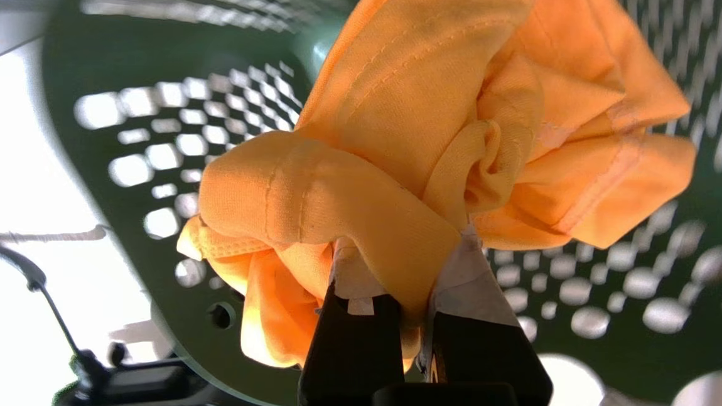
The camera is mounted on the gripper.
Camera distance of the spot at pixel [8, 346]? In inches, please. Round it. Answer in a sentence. The camera sees the spot at pixel [8, 346] at a depth of 33 in.
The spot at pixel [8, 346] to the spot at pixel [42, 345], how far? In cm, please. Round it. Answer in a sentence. The real-world distance between the spot at pixel [8, 346] and the spot at pixel [42, 345] is approximately 9 cm.
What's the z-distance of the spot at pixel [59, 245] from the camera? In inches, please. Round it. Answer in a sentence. The range from the camera to the spot at pixel [59, 245] is 27 in.
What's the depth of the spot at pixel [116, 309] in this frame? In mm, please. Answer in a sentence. From the lens, the spot at pixel [116, 309] is about 712 mm away.
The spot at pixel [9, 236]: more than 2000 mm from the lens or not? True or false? False
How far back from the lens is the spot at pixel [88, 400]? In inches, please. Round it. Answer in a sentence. Relative to the camera, the spot at pixel [88, 400] sits at a depth of 18 in.
